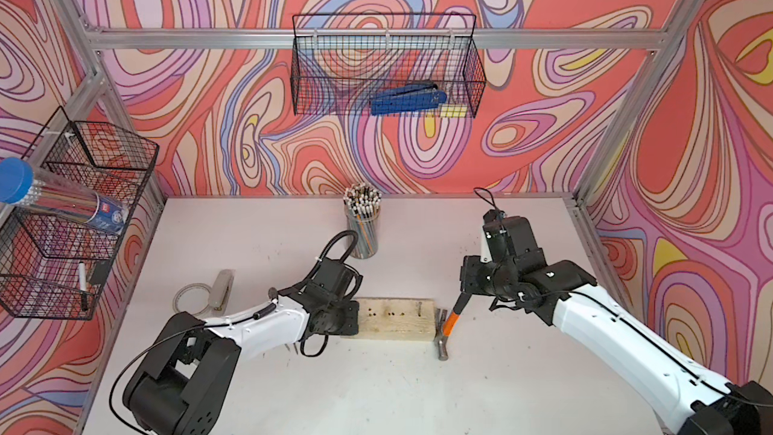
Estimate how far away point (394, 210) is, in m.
1.27
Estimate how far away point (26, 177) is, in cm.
62.7
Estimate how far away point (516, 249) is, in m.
0.63
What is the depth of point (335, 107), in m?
1.07
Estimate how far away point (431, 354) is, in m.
0.94
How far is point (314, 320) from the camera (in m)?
0.68
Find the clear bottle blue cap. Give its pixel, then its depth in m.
(13, 179), 0.630 m
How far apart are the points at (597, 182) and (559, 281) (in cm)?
77.2
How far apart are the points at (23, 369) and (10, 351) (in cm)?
4.8
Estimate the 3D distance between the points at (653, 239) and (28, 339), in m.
1.26
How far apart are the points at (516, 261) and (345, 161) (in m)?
0.66
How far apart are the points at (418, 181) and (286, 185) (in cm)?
36.9
